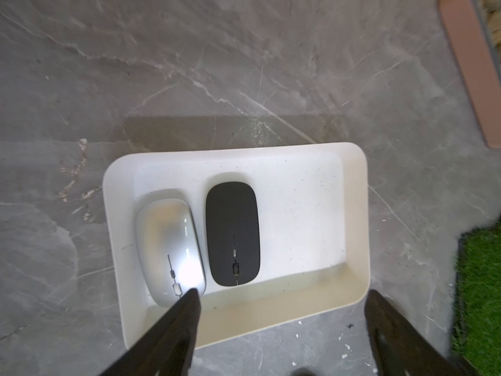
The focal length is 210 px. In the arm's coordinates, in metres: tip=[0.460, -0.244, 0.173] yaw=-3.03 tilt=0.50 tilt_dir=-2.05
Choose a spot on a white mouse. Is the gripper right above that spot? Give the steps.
White mouse: pixel (166, 234)
Going straight down, the gripper lands at: (241, 224)
Error right in the image ≈ -0.074 m
Error up in the image ≈ -0.004 m
Image right, in the arm's axes = (cos(yaw), sin(yaw)) = (cos(-3.03), sin(-3.03)) = (-0.994, -0.111)
Image up, in the arm's axes = (-sin(yaw), cos(yaw)) = (0.111, -0.994)
Move = error right × image right + error up × image up = -0.074 × (-0.994, -0.111) + (-0.004) × (0.111, -0.994) = (0.073, 0.012) m
Target = tip + move = (0.460, -0.244) + (0.073, 0.012) = (0.533, -0.232) m
Distance to move = √(0.073² + 0.012²) = 0.074 m
Lined up (within 0.02 m)? 0.074 ≥ 0.02, so no
